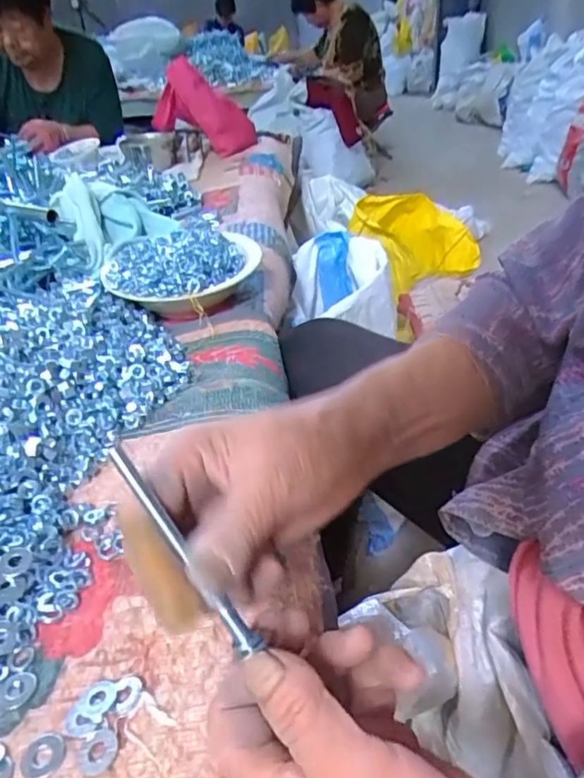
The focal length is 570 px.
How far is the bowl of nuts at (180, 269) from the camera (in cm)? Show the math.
Opposite edges: (100, 277), (261, 252)
Physical span ≈ 18.1 cm
Span in pixels = √((261 − 100)² + (277 − 252)²) = 163 px
Distance = focal length × physical span ÷ span in pixels = 570 × 18.1 ÷ 163 = 63.3 cm
